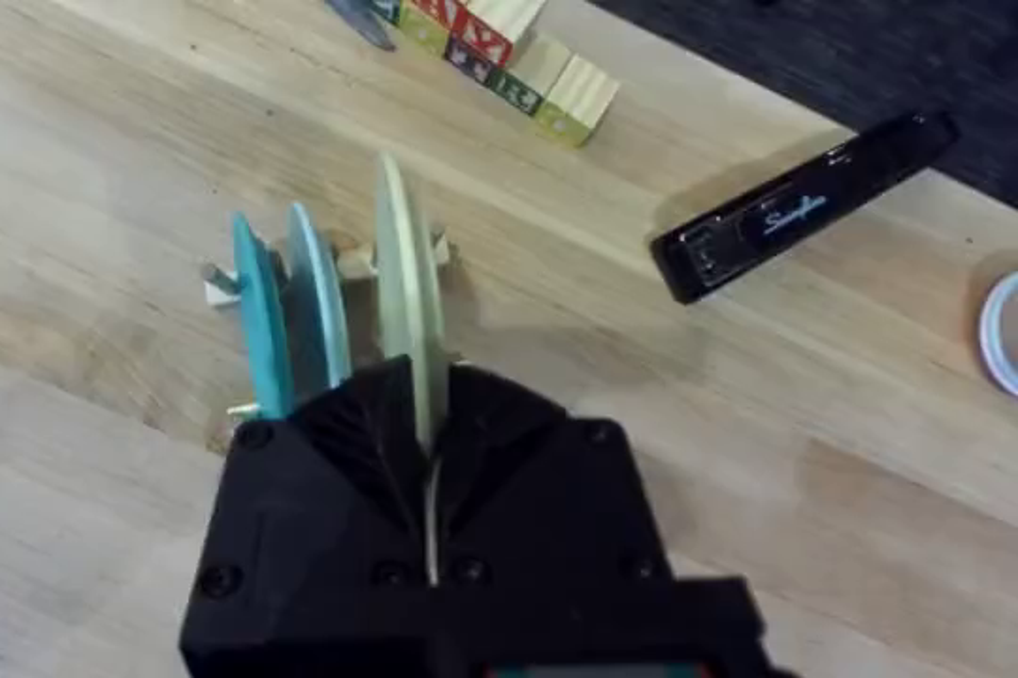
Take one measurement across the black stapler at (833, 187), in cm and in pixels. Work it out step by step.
True size ~ 18.3 cm
Endpoints: (663, 275), (956, 125)
Size in pixels = sqrt((956 - 663)**2 + (275 - 125)**2) = 329 px
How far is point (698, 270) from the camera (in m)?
0.378
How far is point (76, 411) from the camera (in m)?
0.350
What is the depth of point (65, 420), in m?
0.349
